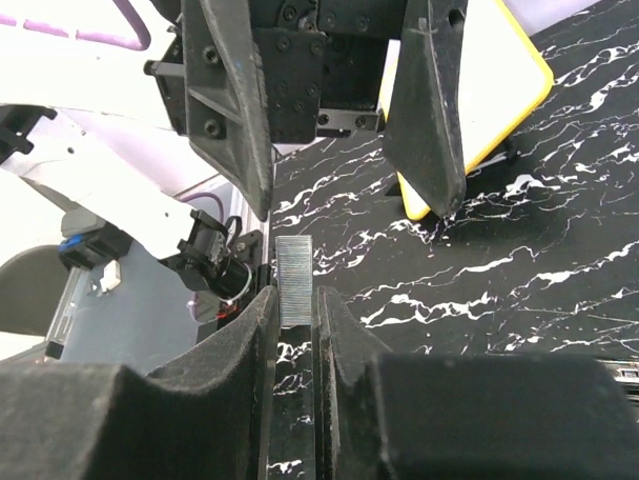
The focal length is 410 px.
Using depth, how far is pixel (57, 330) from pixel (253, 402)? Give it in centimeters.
Approximately 94.6 cm.
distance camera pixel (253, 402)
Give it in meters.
Roughly 0.071 m.
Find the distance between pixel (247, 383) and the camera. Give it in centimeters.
Its depth is about 6.2 cm.
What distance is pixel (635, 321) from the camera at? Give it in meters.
About 0.351 m from the camera.
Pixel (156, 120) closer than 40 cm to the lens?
yes
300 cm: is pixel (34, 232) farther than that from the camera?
no
